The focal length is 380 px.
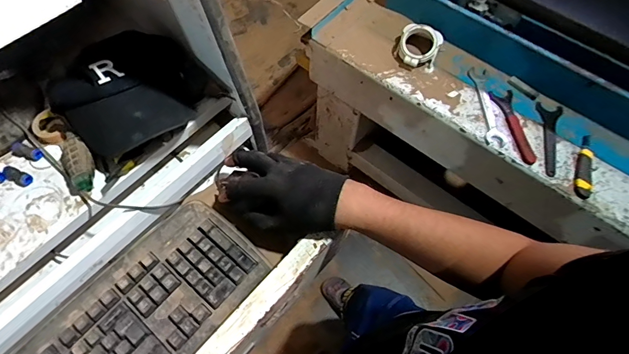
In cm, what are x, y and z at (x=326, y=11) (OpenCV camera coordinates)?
(3.9, -52.7, 121.4)

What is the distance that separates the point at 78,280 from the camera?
462 millimetres

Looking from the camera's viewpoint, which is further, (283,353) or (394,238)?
(283,353)

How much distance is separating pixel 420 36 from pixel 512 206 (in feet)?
1.914

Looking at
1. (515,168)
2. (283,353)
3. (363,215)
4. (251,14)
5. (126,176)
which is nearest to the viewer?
(363,215)

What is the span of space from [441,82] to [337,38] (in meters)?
0.354

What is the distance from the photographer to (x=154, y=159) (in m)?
0.530

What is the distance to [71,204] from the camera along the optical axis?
49.2 cm

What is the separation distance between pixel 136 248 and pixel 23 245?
0.414 ft

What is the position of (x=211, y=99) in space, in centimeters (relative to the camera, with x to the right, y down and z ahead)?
(-15.3, -11.6, 57.0)

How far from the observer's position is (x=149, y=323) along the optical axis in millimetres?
463

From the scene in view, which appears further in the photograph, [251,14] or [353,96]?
[251,14]

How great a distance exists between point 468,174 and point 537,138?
20.9cm

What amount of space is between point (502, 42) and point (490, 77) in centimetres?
10.1

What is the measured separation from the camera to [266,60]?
2.031 m

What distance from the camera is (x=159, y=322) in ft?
1.522

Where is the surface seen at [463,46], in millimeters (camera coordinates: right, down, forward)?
(467, -410, 1197)

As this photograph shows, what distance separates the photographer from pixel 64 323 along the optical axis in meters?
0.464

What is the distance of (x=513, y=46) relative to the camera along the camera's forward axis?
1.069m

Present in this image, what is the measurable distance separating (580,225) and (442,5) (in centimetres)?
72.6

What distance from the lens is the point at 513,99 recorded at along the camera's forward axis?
1.089 m

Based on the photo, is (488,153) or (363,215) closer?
(363,215)

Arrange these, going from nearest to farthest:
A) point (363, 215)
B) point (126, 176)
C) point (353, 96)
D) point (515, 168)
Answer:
point (363, 215) < point (126, 176) < point (515, 168) < point (353, 96)
